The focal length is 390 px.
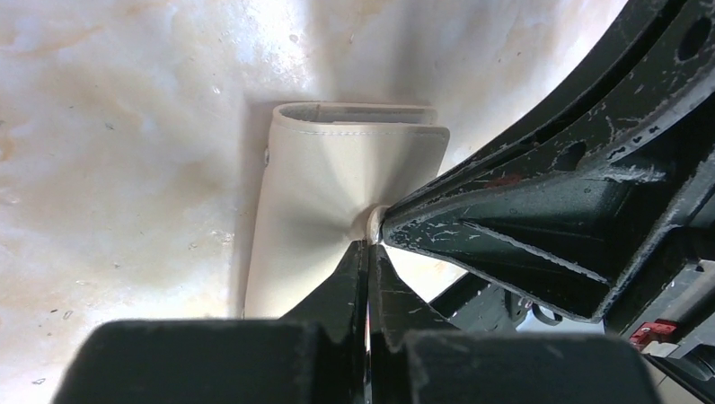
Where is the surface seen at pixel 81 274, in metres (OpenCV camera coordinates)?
(-0.084, 0.022, 0.119)

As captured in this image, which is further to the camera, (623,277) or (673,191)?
(623,277)

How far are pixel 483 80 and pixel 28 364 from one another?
200 mm

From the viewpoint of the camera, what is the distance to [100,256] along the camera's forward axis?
0.119 metres

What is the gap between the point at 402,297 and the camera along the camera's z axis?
0.090 meters

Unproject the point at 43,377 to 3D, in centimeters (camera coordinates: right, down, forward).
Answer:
(-10.5, 5.9, 13.0)

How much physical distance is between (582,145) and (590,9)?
0.458 ft

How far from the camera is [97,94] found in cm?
9.7

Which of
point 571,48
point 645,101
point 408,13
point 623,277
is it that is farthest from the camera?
point 571,48

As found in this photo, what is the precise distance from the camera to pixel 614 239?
0.369 ft

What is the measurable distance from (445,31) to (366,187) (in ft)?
0.220

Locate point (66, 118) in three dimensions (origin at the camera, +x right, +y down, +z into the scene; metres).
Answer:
(-0.071, -0.021, 0.096)

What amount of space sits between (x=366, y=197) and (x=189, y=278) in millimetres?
71

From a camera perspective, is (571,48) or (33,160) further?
(571,48)

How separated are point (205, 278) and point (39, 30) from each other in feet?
0.296

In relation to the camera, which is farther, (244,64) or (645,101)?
(244,64)

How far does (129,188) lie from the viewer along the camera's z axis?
113 mm

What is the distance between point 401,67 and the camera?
0.144 m

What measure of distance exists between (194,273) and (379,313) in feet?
0.289

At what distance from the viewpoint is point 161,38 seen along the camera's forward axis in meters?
0.098

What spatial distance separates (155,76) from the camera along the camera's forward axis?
0.102 m

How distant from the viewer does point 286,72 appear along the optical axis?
121 mm

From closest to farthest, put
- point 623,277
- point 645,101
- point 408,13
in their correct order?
point 645,101 → point 623,277 → point 408,13
